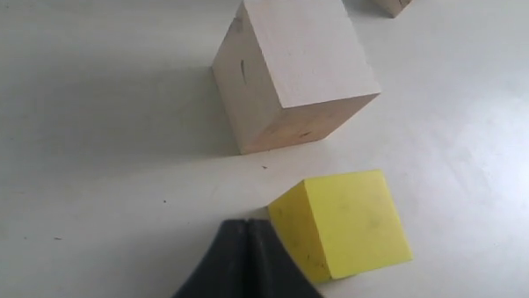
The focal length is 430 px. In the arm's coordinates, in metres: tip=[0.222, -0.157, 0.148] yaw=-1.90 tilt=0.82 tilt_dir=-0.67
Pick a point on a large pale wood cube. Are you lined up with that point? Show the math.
Large pale wood cube: at (293, 73)
Going straight down, the gripper lands at: (154, 291)
Offset right in the image ≈ 0.065 m
Offset up in the image ≈ 0.126 m
Image right, in the arm's axes = (cos(yaw), sin(yaw)) = (cos(-1.90), sin(-1.90)) = (-0.323, -0.946)
Image up, in the arm's axes = (-sin(yaw), cos(yaw)) = (0.946, -0.323)
Move = offset right * image right + offset up * image up = 0.065 * (-0.323, -0.946) + 0.126 * (0.946, -0.323) = (0.098, -0.102) m
Target = tip + move = (0.222, -0.157) + (0.098, -0.102) = (0.320, -0.259) m
Distance to move = sqrt(0.098^2 + (-0.102)^2) = 0.141 m
Lined up (within 0.02 m)? 0.141 >= 0.02, so no
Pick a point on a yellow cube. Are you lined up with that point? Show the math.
Yellow cube: at (336, 222)
Going straight down, the gripper lands at: (154, 291)
Offset right in the image ≈ 0.096 m
Offset up in the image ≈ 0.037 m
Image right, in the arm's axes = (cos(yaw), sin(yaw)) = (cos(-1.90), sin(-1.90)) = (-0.323, -0.946)
Image up, in the arm's axes = (-sin(yaw), cos(yaw)) = (0.946, -0.323)
Move = offset right * image right + offset up * image up = 0.096 * (-0.323, -0.946) + 0.037 * (0.946, -0.323) = (0.004, -0.103) m
Target = tip + move = (0.222, -0.157) + (0.004, -0.103) = (0.226, -0.260) m
Distance to move = sqrt(0.004^2 + (-0.103)^2) = 0.103 m
Lined up (within 0.02 m)? 0.103 >= 0.02, so no
